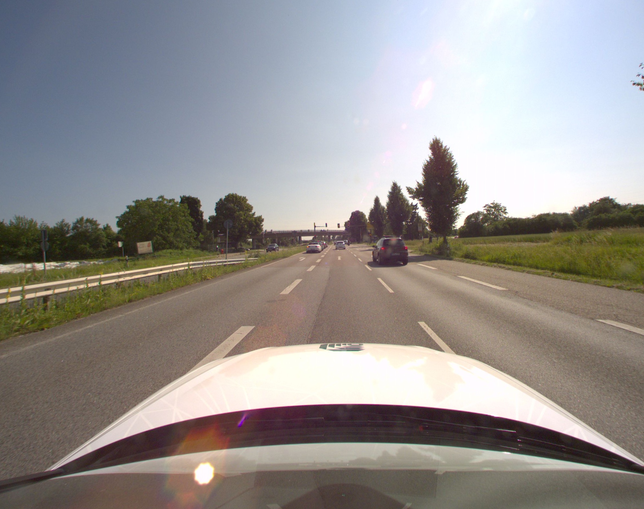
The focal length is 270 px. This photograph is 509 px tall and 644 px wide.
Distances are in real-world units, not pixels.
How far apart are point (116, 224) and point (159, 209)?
22.7 ft

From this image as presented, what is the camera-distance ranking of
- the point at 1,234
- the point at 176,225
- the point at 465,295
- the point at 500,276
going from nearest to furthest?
1. the point at 465,295
2. the point at 500,276
3. the point at 176,225
4. the point at 1,234

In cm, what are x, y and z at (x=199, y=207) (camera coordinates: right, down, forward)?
(-2680, -1042, 6054)

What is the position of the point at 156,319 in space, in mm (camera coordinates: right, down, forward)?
(-3420, 1309, 5867)

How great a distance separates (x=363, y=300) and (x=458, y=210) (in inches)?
935

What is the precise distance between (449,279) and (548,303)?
13.4ft

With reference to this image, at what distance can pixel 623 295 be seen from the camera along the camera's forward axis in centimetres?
642

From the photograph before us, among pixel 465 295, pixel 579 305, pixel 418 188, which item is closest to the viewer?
pixel 579 305

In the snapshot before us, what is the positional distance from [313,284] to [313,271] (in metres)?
4.30

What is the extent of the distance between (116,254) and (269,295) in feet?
291

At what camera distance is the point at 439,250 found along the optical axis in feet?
84.8

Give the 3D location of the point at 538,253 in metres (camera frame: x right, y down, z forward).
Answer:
(11.61, -0.06, 13.64)

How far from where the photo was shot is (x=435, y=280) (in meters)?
9.77

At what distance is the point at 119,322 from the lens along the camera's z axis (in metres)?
5.66

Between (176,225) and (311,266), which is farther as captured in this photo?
(176,225)

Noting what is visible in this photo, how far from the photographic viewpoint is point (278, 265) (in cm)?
1826

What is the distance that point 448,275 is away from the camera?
35.9 feet

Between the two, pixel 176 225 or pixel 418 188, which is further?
pixel 176 225

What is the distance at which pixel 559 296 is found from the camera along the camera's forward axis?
21.5 feet

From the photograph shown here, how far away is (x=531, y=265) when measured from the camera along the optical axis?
1352cm

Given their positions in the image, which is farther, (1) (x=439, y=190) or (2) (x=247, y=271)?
(1) (x=439, y=190)

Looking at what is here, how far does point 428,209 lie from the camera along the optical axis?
2685cm

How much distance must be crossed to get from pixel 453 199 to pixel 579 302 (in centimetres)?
2051
